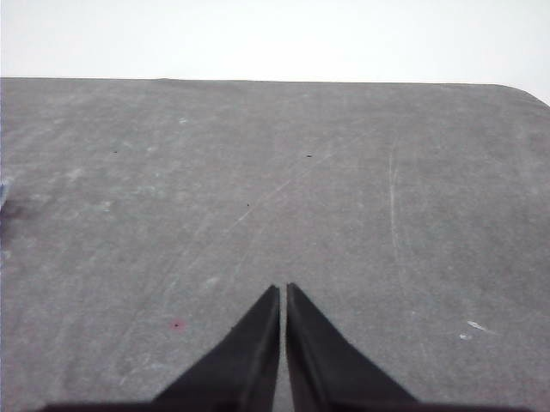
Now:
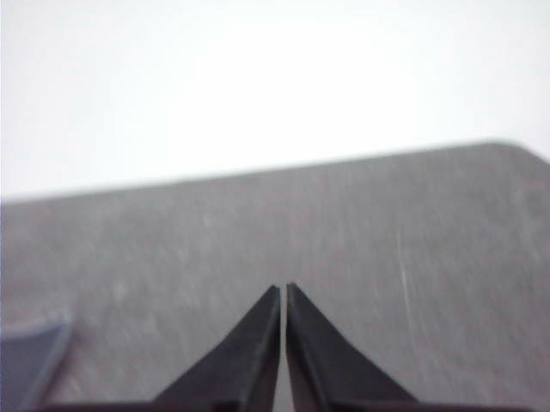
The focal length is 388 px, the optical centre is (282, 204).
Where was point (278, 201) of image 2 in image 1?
[264, 110]
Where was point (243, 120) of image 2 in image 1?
[236, 16]
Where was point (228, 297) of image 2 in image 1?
[197, 192]
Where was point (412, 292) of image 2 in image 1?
[399, 209]
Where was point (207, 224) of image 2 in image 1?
[182, 122]
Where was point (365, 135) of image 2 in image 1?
[368, 56]
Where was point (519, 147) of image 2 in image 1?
[525, 93]
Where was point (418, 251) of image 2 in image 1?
[410, 173]
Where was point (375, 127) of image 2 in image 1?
[380, 48]
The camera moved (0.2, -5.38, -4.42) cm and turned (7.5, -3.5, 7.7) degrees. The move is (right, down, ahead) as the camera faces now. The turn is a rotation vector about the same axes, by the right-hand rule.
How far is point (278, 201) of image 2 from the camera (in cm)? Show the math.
In image 1: (264, 110)
Lens distortion: small
With the camera's turn undone = (264, 110) rotated by (-7.5, 3.5, -7.7) degrees = (279, 164)
Shift in y = 164 − 201 = -37 px
Pixels from centre = 164 − 204 = -40 px
Depth = (focal length × move down − pixels from centre × move ahead) / shift = (388 × (-5.38) − (-40) × (-4.42)) / (-37) = (-2087.44 − 176.8) / (-37) = -2264.24 / (-37) = 61.2 cm
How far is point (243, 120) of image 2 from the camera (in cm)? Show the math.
In image 1: (236, 16)
Lens distortion: small
With the camera's turn undone = (236, 16) rotated by (-7.5, 3.5, -7.7) degrees = (242, 82)
Shift in y = 82 − 120 = -38 px
Pixels from centre = 82 − 204 = -122 px
Depth = (focal length × move down − pixels from centre × move ahead) / shift = (388 × (-5.38) − (-122) × (-4.42)) / (-38) = (-2087.44 − 539.24) / (-38) = -2626.68 / (-38) = 69.1 cm
